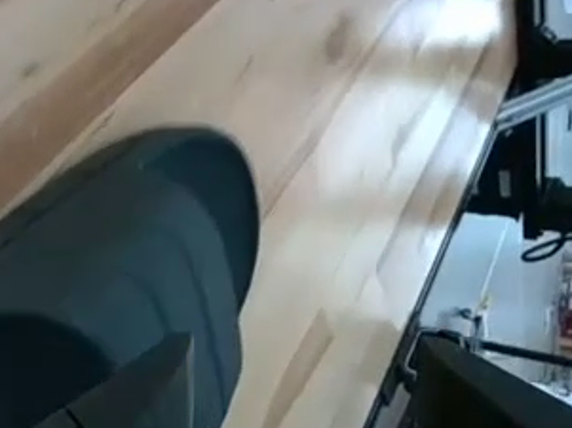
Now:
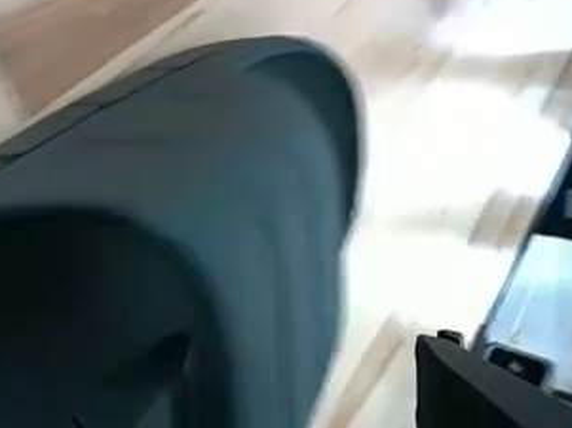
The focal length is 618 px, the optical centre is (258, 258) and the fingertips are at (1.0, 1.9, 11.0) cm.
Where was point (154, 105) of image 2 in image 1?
[77, 213]
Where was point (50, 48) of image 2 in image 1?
out of view
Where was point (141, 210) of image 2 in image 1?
[66, 314]
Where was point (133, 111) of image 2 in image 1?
[60, 220]
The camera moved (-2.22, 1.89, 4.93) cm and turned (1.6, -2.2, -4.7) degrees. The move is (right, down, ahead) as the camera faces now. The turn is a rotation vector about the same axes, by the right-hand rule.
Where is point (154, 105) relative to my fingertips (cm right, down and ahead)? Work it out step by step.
Match in image 1: (77, 213)
Lens distortion: small
Corrected for the turn = (77, 213) rotated by (-1.6, 2.2, 4.7) degrees = (106, 217)
Shift in y = 217 - 105 = 112 px
Pixels from centre = 217 - 258 = -41 px
Depth = (focal length * move down - pixels from centre * move ahead) / shift = (618 * 1.89 - (-41) * 4.93) / 112 = (1168.02 - (-202.13)) / 112 = 1370.15 / 112 = 12.2 cm
Right of the camera = (x - centre x) * depth / focal length = (154 - 258) * 12.2 / 618 = -2.1 cm
Down from the camera = (y - centre y) * depth / focal length = (105 - 258) * 12.2 / 618 = -3.0 cm
From the fingertips = (right, down, depth) - fingertips = (-2.1, -3.0, 12.2) - (1.0, 1.9, 11.0) = (-3.1, -4.9, 1.2) cm
If I closed now, would that point be between the fingertips? no
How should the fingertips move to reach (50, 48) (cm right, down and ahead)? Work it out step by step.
Match in image 1: out of view, so can't triangulate
Depth by eye: about 13.4 cm
Right of the camera = (x - centre x) * depth / focal length = (50 - 258) * 13.4 / 618 = -4.5 cm
Down from the camera = (y - centre y) * depth / focal length = (48 - 258) * 13.4 / 618 = -4.6 cm
From the fingertips = (right, down, depth) - fingertips = (-4.5, -4.6, 13.4) - (1.0, 1.9, 11.0) = (-5.5, -6.5, 2.4) cm
If I closed now, would that point be between the fingertips? no
